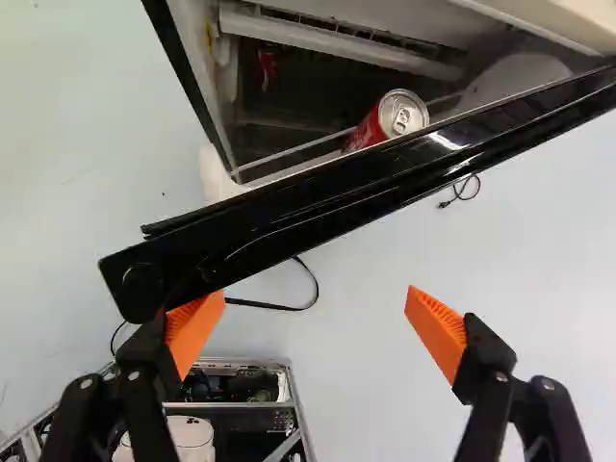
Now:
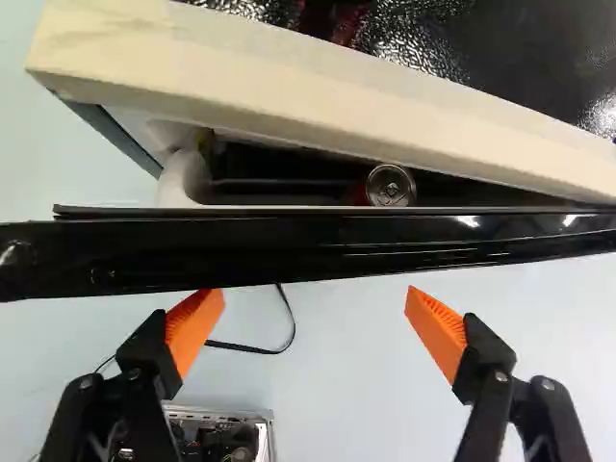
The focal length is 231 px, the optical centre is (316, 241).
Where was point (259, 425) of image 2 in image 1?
[278, 372]
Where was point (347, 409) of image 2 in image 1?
[361, 359]
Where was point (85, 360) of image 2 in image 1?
[108, 315]
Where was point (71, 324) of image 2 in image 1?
[92, 282]
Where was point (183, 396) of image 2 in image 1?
[204, 348]
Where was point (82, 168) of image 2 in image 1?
[88, 131]
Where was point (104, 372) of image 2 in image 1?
[127, 325]
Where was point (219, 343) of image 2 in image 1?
[235, 298]
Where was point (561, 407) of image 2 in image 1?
on the gripper
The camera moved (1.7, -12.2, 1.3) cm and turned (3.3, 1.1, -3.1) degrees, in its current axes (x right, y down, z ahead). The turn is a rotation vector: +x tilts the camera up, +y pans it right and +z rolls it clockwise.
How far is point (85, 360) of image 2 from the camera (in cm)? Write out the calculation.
In image 1: (108, 315)
Lens distortion: too large to triangulate
Depth by eye ≈ 68.0 cm
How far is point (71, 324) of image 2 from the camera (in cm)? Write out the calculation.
In image 1: (92, 282)
Lens distortion: too large to triangulate
Depth by eye ≈ 68.1 cm
